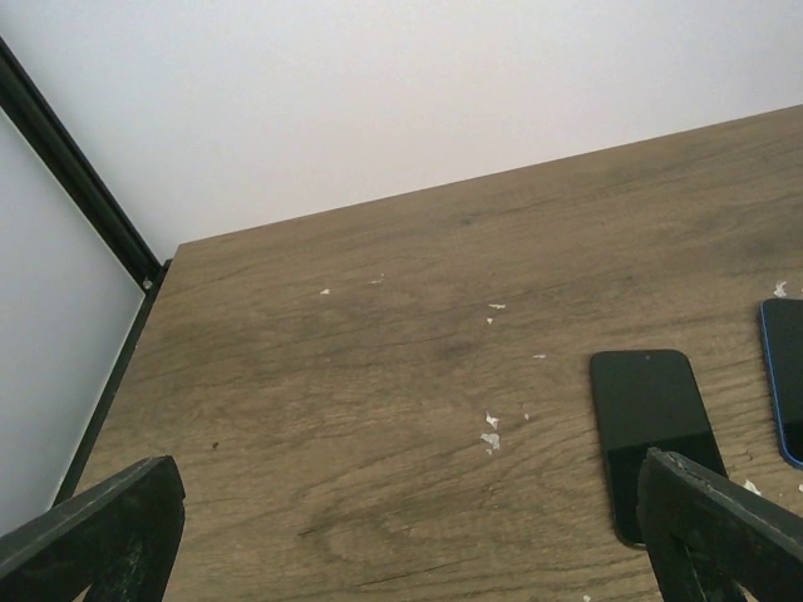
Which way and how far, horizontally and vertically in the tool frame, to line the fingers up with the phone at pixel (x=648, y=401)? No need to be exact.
Right: 17 centimeters, down: 14 centimeters.

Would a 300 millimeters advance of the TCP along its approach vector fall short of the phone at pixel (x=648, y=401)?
No.

